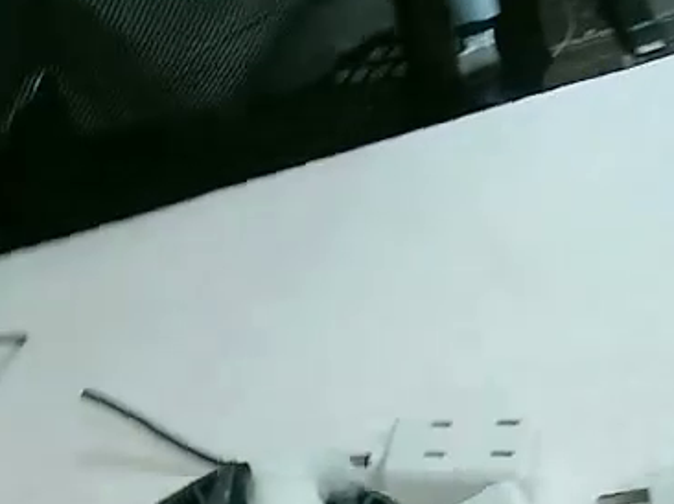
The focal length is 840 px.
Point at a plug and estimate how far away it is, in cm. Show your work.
Pixel: (439, 460)
Endpoints: (376, 469), (531, 469)
Size in the image = 531 - 376 = 155 px
Real size ~ 5.0 cm
Distance = focal length * real size / size in the image = 840 * 5.0 / 155 = 27.1 cm
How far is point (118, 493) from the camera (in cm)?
33.1
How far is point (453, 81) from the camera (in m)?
0.591
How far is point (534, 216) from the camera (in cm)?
34.5
